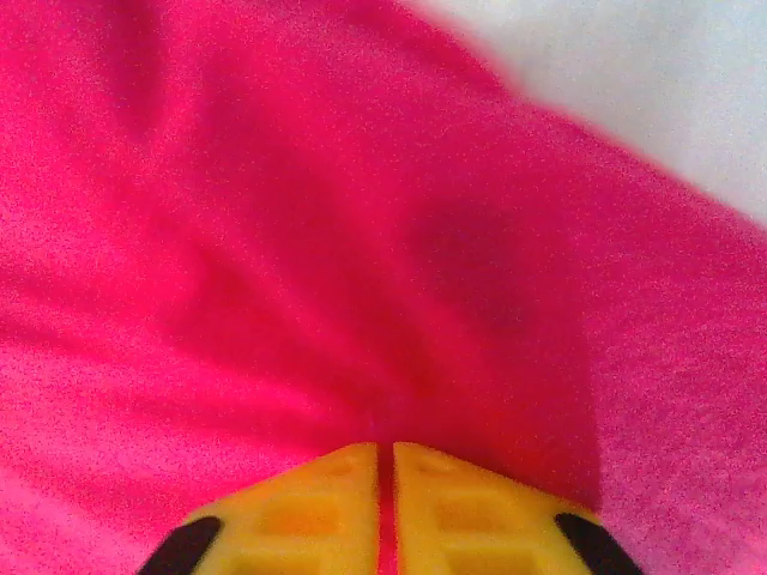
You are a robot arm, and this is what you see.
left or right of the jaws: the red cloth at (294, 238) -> left
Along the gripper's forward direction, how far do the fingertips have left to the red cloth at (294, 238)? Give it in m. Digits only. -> 0.012
